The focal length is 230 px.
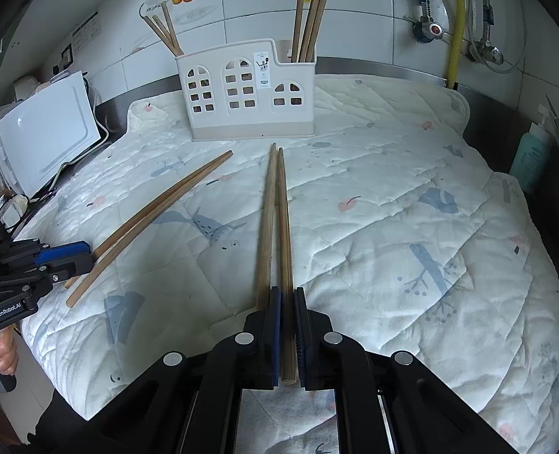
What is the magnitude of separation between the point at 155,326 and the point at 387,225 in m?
0.175

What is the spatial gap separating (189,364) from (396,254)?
5.39 inches

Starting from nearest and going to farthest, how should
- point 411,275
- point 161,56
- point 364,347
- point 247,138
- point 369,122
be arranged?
1. point 364,347
2. point 411,275
3. point 247,138
4. point 369,122
5. point 161,56

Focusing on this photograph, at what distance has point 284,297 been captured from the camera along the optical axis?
0.124 metres

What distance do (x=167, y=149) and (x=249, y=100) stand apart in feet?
0.495

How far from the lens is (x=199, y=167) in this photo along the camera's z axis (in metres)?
0.258

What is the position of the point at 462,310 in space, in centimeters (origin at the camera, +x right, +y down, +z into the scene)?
(11.4, 5.0, 10.2)

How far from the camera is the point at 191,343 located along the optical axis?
10.8 cm

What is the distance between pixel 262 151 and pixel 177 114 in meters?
0.326

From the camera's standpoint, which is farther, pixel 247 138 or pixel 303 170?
pixel 247 138

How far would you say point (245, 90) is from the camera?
0.867 ft

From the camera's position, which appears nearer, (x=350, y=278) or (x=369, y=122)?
(x=350, y=278)

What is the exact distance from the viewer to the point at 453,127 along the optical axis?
32.8 cm

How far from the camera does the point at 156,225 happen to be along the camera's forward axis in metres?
0.184

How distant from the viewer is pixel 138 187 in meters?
0.241

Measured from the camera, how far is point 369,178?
21.5 cm

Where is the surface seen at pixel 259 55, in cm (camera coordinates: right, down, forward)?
(-2.6, -21.4, 22.8)
